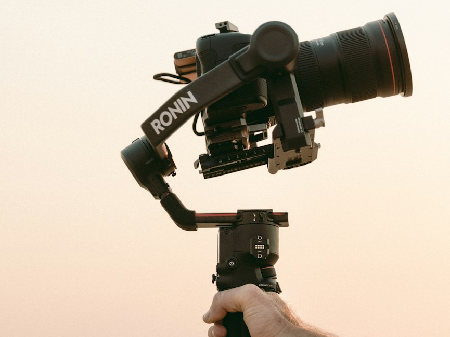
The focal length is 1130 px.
The length of the lens focus ring at 358,65 is about 0.08 m.
The overall length of the camera lens at 354,65 works out to 0.13 m.
The estimated width of the camera lens at 354,65 is 0.08 m.
In this image, the depth of the camera lens at 354,65 is roughly 1.28 m.
Measured from the camera, the lens focus ring at 358,65 is 1.29 m away.
